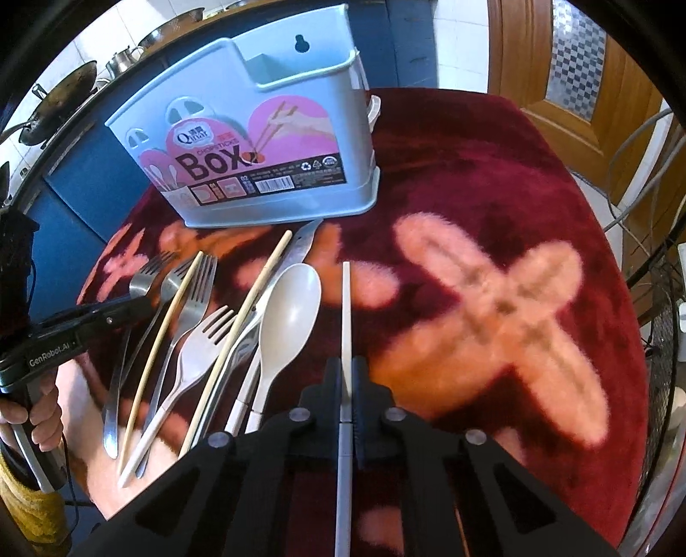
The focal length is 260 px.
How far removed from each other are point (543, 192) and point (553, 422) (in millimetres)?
179

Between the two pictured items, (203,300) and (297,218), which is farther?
(297,218)

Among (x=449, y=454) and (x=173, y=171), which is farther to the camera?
(x=173, y=171)

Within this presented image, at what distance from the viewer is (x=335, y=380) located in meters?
0.10

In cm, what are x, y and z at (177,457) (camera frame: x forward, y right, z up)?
(11.3, -9.9, -9.6)

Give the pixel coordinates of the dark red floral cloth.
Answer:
(493,193)

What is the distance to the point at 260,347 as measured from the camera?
0.407 feet

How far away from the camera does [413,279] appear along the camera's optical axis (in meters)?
0.14

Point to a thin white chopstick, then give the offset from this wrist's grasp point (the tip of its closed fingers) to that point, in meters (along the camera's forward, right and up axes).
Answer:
(346,309), offset (0.009, 0.000, 0.031)

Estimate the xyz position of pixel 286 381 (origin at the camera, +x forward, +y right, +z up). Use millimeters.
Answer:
(126, -29, -42)

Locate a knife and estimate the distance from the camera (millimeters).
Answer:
(305, 244), 166 millimeters

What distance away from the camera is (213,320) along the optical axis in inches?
5.80

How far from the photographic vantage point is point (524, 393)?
3.83 inches

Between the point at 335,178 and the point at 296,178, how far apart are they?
0.03 metres

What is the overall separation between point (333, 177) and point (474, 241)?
0.10 m

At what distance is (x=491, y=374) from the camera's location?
107 mm

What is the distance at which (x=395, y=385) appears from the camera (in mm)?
115

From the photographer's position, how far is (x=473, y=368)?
4.35 inches

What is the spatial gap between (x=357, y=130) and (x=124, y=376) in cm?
23.9

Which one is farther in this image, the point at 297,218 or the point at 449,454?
the point at 297,218
